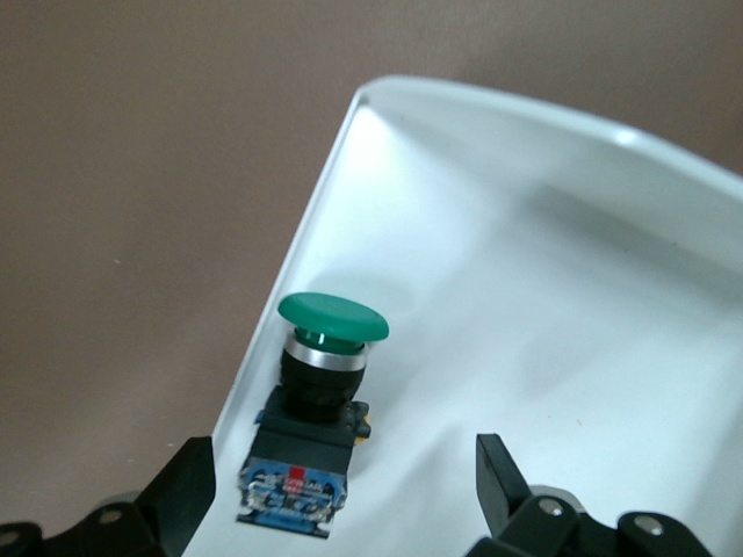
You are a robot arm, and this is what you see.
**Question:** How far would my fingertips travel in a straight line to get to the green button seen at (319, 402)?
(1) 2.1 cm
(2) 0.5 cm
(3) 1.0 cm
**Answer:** (1) 2.1 cm

